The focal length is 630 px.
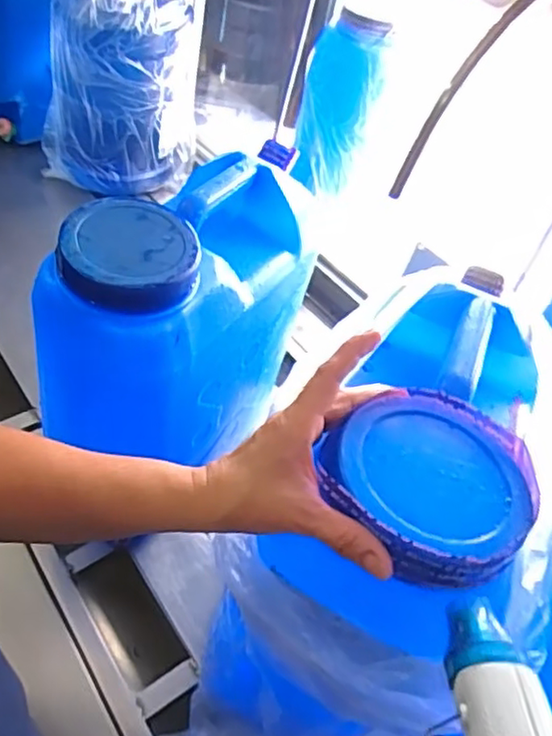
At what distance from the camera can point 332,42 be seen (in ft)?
3.50

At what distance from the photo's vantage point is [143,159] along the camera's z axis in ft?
4.04

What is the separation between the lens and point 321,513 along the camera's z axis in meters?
0.40

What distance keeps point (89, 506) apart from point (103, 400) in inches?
7.08

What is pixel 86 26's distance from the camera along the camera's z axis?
1017mm

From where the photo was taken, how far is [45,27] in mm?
1160

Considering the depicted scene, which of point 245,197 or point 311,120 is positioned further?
point 311,120

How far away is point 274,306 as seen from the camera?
667 millimetres

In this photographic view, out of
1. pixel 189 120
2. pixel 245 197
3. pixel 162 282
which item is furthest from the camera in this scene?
pixel 189 120

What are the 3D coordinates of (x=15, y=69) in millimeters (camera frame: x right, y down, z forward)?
(-554, -636, 1219)

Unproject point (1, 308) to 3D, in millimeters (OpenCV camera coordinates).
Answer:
(-466, -102, 998)

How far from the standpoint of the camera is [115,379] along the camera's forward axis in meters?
0.54

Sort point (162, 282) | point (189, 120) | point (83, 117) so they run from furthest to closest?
point (189, 120), point (83, 117), point (162, 282)

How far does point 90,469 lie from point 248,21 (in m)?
1.20

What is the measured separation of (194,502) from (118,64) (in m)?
0.93

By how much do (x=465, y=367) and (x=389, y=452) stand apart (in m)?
0.11

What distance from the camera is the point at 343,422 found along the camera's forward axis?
0.44 metres

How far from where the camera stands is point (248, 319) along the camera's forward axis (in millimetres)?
619

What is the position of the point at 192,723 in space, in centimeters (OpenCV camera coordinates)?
(-9.2, 35.8, 67.5)

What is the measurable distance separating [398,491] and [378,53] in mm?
881

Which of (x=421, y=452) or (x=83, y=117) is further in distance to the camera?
(x=83, y=117)

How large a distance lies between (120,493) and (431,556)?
0.19 meters

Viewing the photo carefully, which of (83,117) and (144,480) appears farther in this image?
(83,117)
